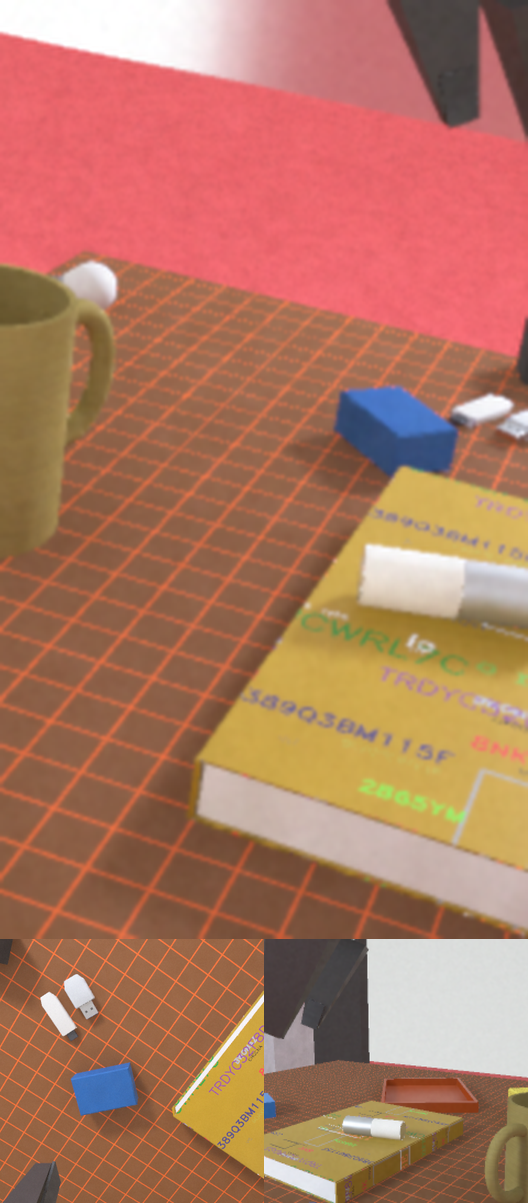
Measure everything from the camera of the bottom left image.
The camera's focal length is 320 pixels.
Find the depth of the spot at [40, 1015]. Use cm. 28.1
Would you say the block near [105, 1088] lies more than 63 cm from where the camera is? No
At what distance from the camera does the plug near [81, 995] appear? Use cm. 26.7
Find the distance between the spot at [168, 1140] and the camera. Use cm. 30.1
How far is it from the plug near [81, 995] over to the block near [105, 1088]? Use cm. 8.0
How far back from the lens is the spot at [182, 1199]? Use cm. 31.5
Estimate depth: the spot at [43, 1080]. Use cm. 29.4
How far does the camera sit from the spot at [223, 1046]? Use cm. 27.6
